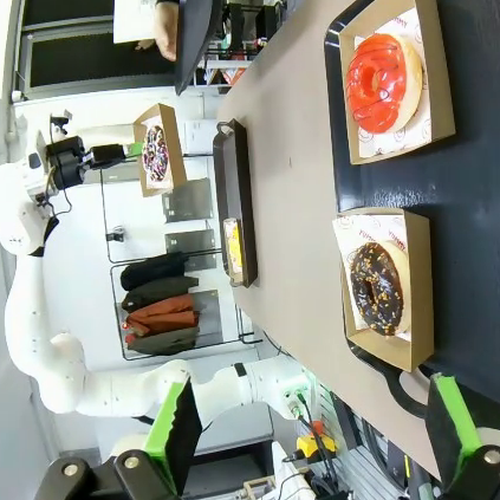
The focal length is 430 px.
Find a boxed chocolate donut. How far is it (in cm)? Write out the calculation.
Location: (384, 242)
Opposite edges: (381, 209), (387, 362)
Size in the image = √((387 - 381)² + (362 - 209)²) = 153 px
Actual size ≈ 15.0 cm
Distance from the camera = focal length · actual size / size in the image = 430 · 15.0 / 153 = 42.2 cm
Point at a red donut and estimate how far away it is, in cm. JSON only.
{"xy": [384, 77], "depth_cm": 33.3}
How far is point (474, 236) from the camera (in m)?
0.32
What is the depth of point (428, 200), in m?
0.37
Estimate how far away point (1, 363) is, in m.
3.04
